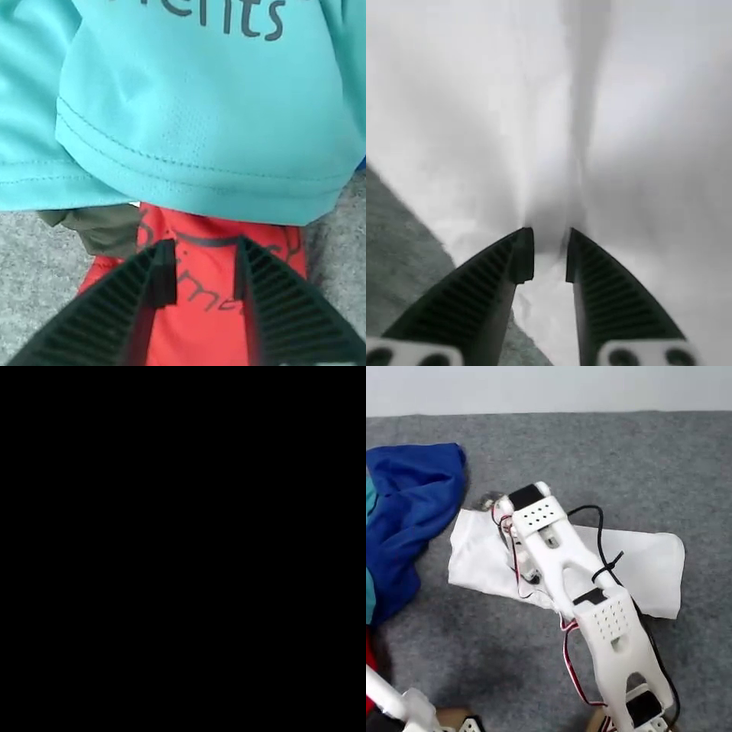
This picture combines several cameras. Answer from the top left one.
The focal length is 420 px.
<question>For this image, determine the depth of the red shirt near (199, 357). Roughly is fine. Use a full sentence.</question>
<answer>The distance between the lens and the red shirt near (199, 357) is 188 millimeters.</answer>
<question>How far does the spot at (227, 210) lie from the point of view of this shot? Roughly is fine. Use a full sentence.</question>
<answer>The estimated depth of the spot at (227, 210) from the camera is 138 millimeters.</answer>
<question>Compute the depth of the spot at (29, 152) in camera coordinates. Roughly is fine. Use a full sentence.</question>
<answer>From the look of it, the spot at (29, 152) is 158 millimeters from the camera.</answer>
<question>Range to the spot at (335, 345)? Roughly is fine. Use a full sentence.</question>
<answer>The distance from the camera to the spot at (335, 345) is 84 millimeters.</answer>
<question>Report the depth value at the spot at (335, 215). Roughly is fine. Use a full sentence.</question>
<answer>Looking through the camera, the spot at (335, 215) is about 206 millimeters away.</answer>
